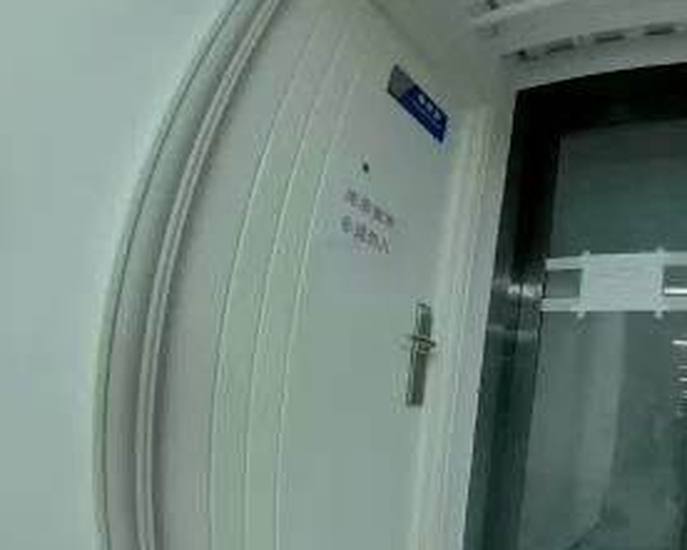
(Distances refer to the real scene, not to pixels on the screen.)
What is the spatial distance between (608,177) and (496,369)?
3.181ft

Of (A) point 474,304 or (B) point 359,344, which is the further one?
(A) point 474,304

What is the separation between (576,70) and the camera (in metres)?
1.590

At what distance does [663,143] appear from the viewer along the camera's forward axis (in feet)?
4.133

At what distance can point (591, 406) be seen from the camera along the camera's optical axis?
3.646 feet

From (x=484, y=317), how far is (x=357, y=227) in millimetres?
646

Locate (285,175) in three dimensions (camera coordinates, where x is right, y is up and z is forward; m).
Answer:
(-0.142, 0.235, 0.988)

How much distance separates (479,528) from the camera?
1.189 meters

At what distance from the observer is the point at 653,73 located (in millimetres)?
1316

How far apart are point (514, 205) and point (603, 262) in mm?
463

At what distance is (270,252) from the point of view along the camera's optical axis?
940 mm

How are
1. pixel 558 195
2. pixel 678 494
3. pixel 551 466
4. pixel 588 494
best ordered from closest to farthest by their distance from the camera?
1. pixel 678 494
2. pixel 588 494
3. pixel 551 466
4. pixel 558 195

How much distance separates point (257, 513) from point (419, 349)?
27.08 inches

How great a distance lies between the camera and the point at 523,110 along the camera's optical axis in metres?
1.731

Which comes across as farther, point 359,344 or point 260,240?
point 359,344

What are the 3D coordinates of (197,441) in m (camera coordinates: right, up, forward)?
(-0.316, -0.312, 0.762)

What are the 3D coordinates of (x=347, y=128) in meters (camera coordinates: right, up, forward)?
(-0.005, 0.403, 1.119)

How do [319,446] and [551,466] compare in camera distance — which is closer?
[319,446]

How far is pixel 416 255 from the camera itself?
1254mm

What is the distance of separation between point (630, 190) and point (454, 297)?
0.886 meters

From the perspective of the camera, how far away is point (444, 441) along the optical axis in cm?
114.6

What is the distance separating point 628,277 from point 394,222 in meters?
0.893

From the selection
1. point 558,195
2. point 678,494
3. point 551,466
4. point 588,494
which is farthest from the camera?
point 558,195
